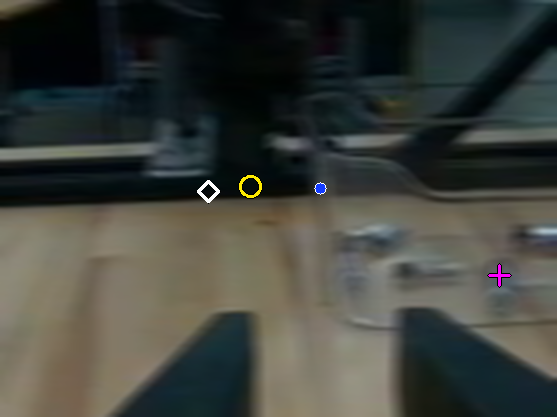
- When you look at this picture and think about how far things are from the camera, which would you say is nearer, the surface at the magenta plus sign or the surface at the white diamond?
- The surface at the magenta plus sign
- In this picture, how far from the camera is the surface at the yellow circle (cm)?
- Approx. 76.4 cm
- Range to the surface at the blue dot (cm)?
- Approx. 72.4 cm
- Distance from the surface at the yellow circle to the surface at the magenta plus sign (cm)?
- Approx. 24.8 cm
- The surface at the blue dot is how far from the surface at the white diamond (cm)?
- Approx. 9.9 cm
